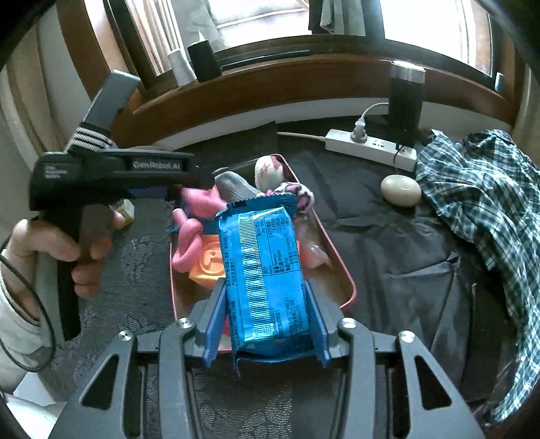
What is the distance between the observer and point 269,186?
0.887ft

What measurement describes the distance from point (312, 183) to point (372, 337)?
0.972 feet

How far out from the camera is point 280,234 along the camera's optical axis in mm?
118

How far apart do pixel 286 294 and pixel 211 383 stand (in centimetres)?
17.8

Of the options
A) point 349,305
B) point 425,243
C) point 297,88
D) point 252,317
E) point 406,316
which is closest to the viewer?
point 252,317

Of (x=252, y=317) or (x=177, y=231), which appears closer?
(x=252, y=317)

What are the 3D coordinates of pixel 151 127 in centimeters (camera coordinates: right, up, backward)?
(-31.8, 28.6, -46.1)

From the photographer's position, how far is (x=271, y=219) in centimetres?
12.1

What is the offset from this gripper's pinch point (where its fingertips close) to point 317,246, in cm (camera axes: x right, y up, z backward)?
(5.5, 2.0, -9.1)

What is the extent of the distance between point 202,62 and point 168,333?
51.7 cm

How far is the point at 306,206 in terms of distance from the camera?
20.8 centimetres

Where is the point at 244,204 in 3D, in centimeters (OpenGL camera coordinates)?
(-1.3, 1.6, -12.8)

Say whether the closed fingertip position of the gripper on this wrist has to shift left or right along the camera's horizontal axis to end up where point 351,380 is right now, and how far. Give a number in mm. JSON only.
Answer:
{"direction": "right", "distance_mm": 25}

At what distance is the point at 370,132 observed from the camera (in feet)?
1.31

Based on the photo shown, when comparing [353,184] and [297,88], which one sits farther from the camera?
[297,88]

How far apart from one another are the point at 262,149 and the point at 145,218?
284mm

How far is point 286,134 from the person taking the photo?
42.3 centimetres

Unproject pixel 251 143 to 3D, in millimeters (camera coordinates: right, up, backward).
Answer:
(-33, 199, -443)

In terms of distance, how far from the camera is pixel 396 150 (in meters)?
0.31

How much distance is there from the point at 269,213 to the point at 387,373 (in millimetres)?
106

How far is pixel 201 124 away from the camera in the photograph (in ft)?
1.58

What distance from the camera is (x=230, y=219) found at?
0.13m

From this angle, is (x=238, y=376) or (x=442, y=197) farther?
(x=442, y=197)

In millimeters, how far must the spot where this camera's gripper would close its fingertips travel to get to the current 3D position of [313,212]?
119

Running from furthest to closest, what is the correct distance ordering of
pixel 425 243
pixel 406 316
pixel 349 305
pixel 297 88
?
pixel 297 88, pixel 425 243, pixel 406 316, pixel 349 305

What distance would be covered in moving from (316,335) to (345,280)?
0.380ft

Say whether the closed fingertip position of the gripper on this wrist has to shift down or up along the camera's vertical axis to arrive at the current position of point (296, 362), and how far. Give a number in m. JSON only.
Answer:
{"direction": "down", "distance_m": 0.103}
